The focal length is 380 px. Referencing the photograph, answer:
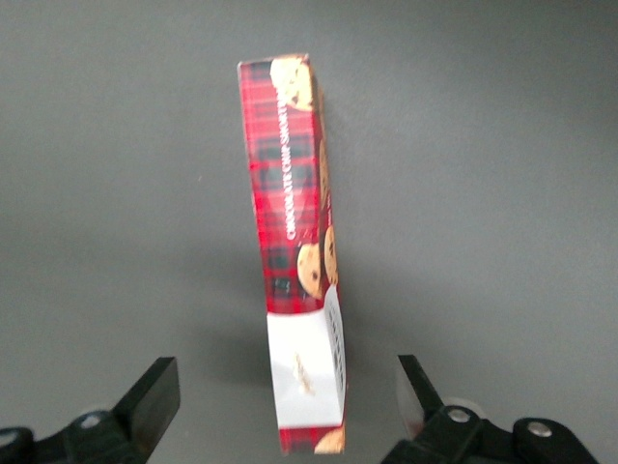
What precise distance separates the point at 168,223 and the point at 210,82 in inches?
4.60

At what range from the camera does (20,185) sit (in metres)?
0.309

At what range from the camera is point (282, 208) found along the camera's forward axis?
8.34 inches

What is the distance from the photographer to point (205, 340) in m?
0.315

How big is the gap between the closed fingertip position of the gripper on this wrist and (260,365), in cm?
16.4

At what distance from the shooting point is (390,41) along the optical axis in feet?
0.921

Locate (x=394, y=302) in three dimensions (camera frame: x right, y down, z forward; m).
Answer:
(0.067, 0.052, 0.302)

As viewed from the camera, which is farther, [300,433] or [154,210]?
[154,210]

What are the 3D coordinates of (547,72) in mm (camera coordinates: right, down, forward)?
(176, -122, 277)

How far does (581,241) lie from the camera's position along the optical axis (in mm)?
289

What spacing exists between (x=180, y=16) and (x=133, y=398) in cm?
28.3

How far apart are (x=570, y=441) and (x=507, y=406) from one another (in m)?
0.254

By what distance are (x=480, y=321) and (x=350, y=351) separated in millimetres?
108

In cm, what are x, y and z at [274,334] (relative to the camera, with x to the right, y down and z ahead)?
(-2.2, 5.9, 22.5)

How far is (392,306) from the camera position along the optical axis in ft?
0.992

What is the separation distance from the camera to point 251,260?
305mm

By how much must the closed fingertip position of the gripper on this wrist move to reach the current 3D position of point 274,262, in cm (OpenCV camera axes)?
(-0.9, -3.8, 5.4)

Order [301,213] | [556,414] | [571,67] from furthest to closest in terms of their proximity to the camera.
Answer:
[556,414] → [571,67] → [301,213]

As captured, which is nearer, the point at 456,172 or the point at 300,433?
the point at 300,433

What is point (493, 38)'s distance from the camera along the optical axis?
0.907 feet

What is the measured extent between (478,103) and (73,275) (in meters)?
0.355

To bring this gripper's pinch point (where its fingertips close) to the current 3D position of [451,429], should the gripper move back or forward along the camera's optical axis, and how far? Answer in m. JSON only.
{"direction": "back", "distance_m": 0.067}

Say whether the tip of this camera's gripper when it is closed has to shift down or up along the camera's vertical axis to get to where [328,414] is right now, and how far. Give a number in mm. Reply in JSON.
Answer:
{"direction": "down", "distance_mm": 56}

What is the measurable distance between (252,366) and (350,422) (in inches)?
3.74

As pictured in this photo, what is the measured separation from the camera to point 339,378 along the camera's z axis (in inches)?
9.52

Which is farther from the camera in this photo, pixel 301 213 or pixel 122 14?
pixel 122 14

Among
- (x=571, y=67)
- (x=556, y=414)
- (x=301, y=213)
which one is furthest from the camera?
(x=556, y=414)
